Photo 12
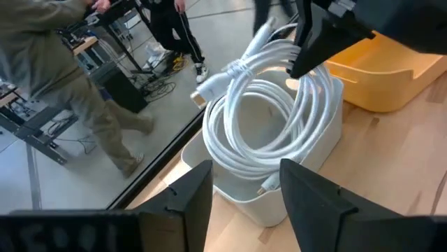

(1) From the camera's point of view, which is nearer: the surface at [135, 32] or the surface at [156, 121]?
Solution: surface at [156, 121]
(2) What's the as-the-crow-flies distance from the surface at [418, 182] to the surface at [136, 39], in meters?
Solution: 4.3
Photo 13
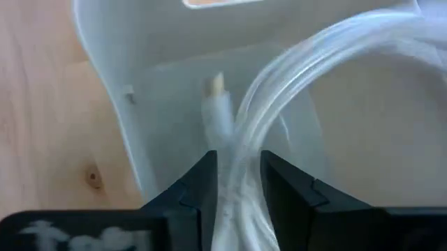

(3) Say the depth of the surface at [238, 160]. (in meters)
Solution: 0.1
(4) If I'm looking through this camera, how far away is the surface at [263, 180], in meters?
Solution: 0.1
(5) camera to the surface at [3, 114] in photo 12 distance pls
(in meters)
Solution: 2.2
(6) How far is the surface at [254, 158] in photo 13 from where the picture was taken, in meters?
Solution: 0.1
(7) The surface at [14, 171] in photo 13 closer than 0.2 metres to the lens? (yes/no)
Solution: Yes
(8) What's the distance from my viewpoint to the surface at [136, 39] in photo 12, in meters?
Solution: 3.8
